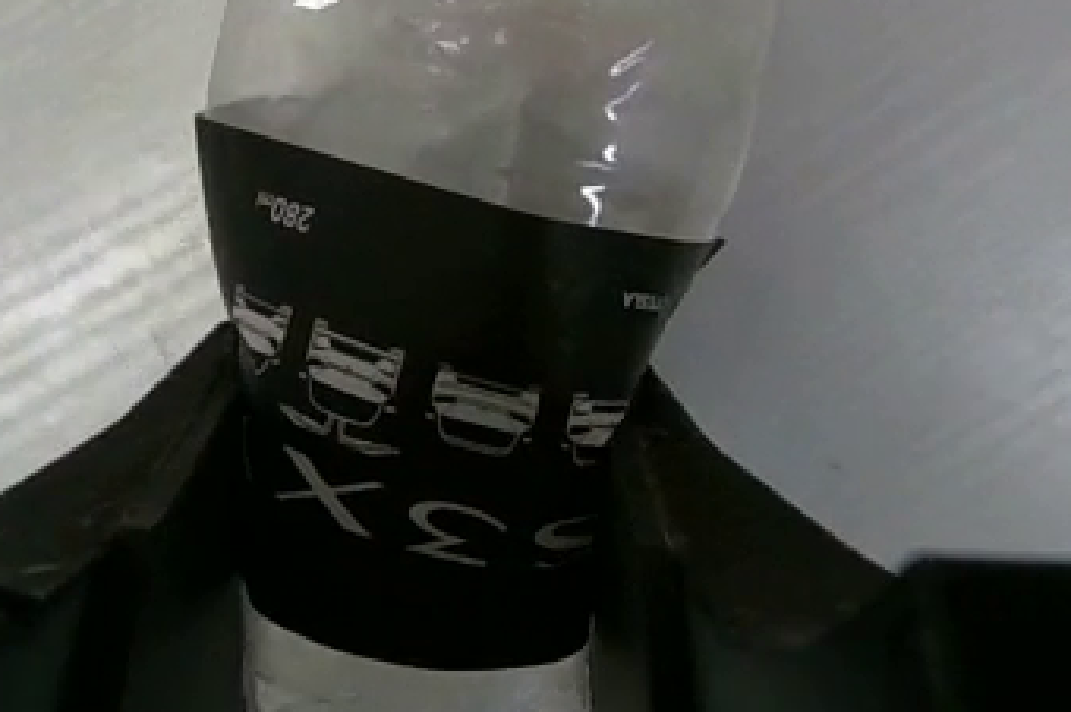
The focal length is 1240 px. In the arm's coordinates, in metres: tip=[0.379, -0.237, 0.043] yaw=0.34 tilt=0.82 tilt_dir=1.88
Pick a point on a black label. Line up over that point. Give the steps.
Black label: at (442, 357)
Spot straight below the gripper: (431, 367)
Gap right in the image ~ 0.001 m
Gap up in the image ~ 0.006 m
Image right, in the arm's axes = (cos(yaw), sin(yaw)) = (cos(0.34), sin(0.34)) = (0.943, 0.333)
Image up, in the arm's axes = (-sin(yaw), cos(yaw)) = (-0.333, 0.943)
Move = gap right * image right + gap up * image up = 0.001 * (0.943, 0.333) + 0.006 * (-0.333, 0.943) = (-0.001, 0.006) m
New position = tip + move = (0.379, -0.237) + (-0.001, 0.006) = (0.378, -0.231) m
Length of the move = sqrt((-0.001)**2 + 0.006**2) = 0.006 m
Lined up before moving (within 0.02 m)? 0.006 < 0.02, so yes
